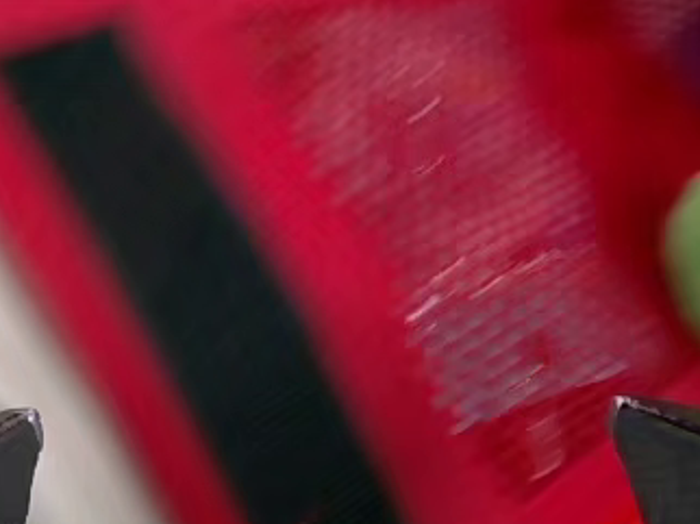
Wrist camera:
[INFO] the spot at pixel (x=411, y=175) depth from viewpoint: 14.9cm
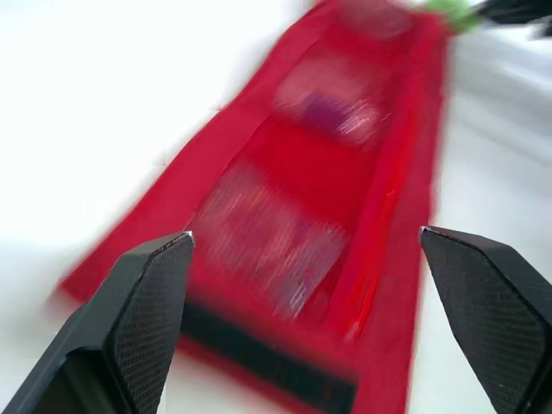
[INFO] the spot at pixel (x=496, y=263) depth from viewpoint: 6.9cm
